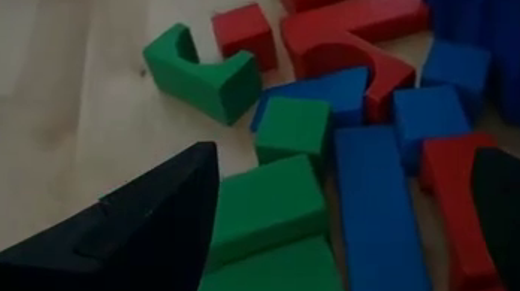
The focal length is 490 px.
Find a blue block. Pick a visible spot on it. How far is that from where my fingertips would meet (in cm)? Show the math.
Where the fingertips would meet: at (344, 164), depth ≈ 10.9 cm
Blue block: at (389, 279), depth ≈ 18.3 cm
Ahead = object depth − fingertip depth = 18.3 − 10.9 = 7.4 cm
Right of the fingertips ≈ 2.4 cm
Down from the fingertips ≈ 5.6 cm
Straight-line distance = √(ahead² + right² + down²) = √(7.4² + 2.4² + 5.6²) = 9.6 cm
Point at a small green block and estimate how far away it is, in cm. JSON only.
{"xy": [220, 87], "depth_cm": 24.8}
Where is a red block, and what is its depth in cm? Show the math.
Position in the image: (239, 26)
Opposite edges: (220, 48), (271, 33)
Apparent span = √((271 − 220)² + (48 − 33)²) = 53 px
Actual span ≈ 3.0 cm
Depth = focal length × actual span / apparent span = 490 × 3.0 / 53 = 27.7 cm
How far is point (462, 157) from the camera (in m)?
0.203
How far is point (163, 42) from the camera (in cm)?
27.6
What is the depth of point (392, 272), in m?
0.185
